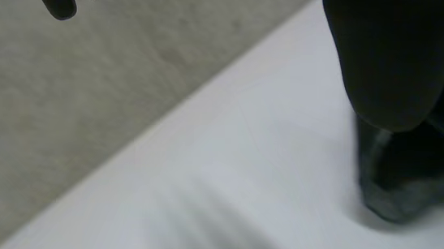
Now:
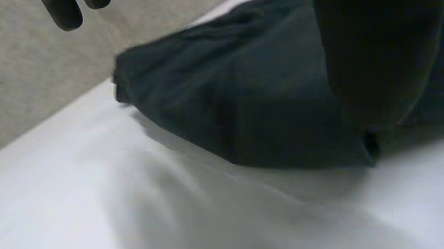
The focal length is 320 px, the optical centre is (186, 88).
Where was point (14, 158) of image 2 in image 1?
[101, 192]
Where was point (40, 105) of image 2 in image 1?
[113, 139]
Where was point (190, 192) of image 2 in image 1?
[275, 246]
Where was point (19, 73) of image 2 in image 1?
[96, 114]
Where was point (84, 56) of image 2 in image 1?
[148, 94]
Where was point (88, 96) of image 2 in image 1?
[153, 130]
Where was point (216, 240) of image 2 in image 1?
out of view
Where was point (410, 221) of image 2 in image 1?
out of view
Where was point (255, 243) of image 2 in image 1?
out of view
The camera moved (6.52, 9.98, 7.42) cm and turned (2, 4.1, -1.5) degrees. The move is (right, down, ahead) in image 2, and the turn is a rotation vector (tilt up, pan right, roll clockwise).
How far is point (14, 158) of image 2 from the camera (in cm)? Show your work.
In image 1: (101, 192)
Lens distortion: small
With the camera's turn undone = (101, 192) rotated by (-2, -4.1, 1.5) degrees = (72, 204)
Parallax in x = 72 − 14 = 58 px
Pixels from centre = 72 − 186 = -114 px
Depth = (focal length × move right − pixels from centre × move ahead) / parallax = (320 × 6.52 − (-114) × 7.42) / 58 = (2086.4 − (-845.88)) / 58 = 2932.28 / 58 = 50.6 cm
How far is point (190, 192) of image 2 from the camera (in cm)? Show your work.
In image 1: (275, 246)
Lens distortion: small
With the camera's turn undone = (275, 246) rotated by (-2, -4.1, 1.5) degrees = (248, 259)
Parallax in y = 259 − 192 = 67 px
Pixels from centre = 259 − 88 = 171 px
Depth = (focal length × move down − pixels from centre × move ahead) / parallax = (320 × 9.98 − 171 × 7.42) / 67 = (3193.6 − 1268.82) / 67 = 1924.78 / 67 = 28.7 cm
